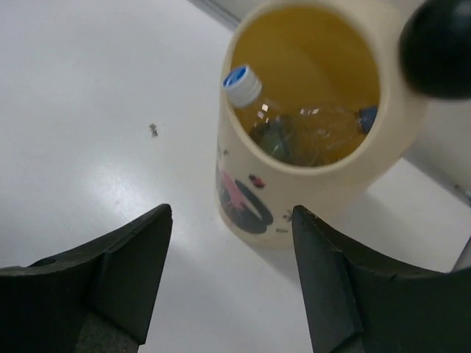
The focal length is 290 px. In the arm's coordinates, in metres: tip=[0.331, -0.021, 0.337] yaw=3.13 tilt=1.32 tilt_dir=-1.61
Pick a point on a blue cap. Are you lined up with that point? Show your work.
Blue cap: at (242, 86)
Going straight down, the gripper lands at: (215, 279)
Offset right in the picture ~ 0.010 m
Offset up in the picture ~ 0.124 m
Picture right, in the arm's axes = (cos(yaw), sin(yaw)) = (cos(3.13), sin(3.13)) = (-1.000, 0.012)
Picture up, in the arm's axes = (-sin(yaw), cos(yaw)) = (-0.012, -1.000)
Move = offset right * picture right + offset up * picture up = 0.010 * (-1.000, 0.012) + 0.124 * (-0.012, -1.000) = (-0.011, -0.124) m
New position = tip + move = (0.331, -0.021) + (-0.011, -0.124) = (0.320, -0.145) m
Distance to move = sqrt((-0.011)**2 + (-0.124)**2) = 0.124 m
Lined up (within 0.02 m)? 0.124 >= 0.02, so no
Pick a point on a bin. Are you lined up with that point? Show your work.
Bin: at (309, 177)
Going straight down, the gripper lands at: (215, 279)
Offset right in the picture ~ 0.066 m
Offset up in the picture ~ 0.051 m
Picture right, in the arm's axes = (cos(yaw), sin(yaw)) = (cos(3.13), sin(3.13)) = (-1.000, 0.012)
Picture up, in the arm's axes = (-sin(yaw), cos(yaw)) = (-0.012, -1.000)
Move = offset right * picture right + offset up * picture up = 0.066 * (-1.000, 0.012) + 0.051 * (-0.012, -1.000) = (-0.067, -0.050) m
New position = tip + move = (0.331, -0.021) + (-0.067, -0.050) = (0.264, -0.071) m
Distance to move = sqrt((-0.067)**2 + (-0.050)**2) = 0.084 m
Lined up (within 0.02 m)? 0.084 >= 0.02, so no
